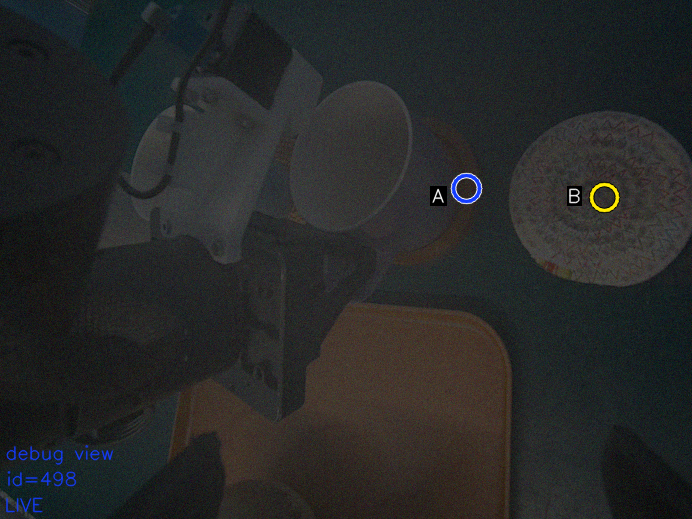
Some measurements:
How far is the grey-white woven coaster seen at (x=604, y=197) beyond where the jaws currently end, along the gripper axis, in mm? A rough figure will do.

166 mm.

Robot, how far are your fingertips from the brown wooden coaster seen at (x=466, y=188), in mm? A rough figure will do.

212 mm.

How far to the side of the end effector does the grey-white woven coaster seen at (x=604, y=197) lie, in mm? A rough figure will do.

127 mm right.

